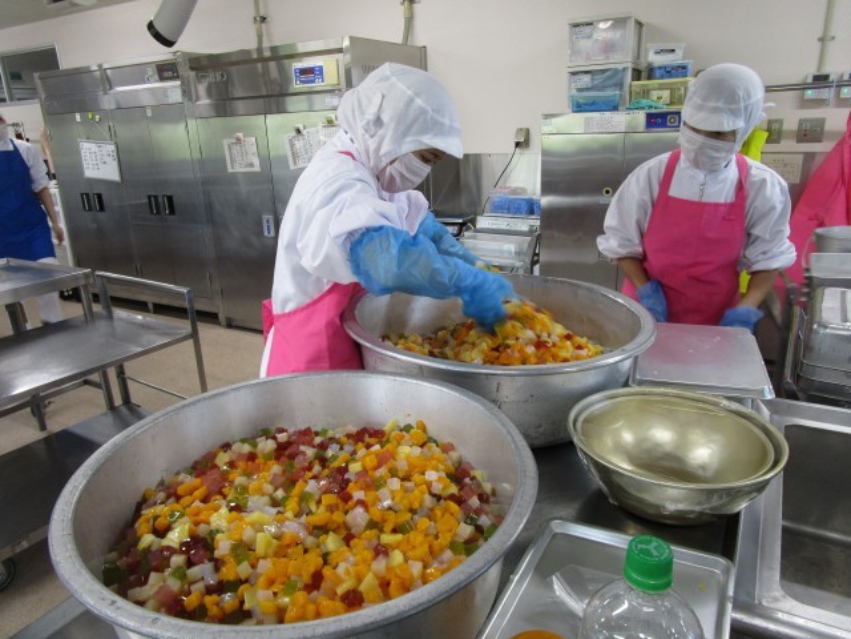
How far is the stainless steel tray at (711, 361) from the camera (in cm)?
128.4
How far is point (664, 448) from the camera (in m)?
0.963
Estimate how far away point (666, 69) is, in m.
3.221
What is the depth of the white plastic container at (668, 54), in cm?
323.8
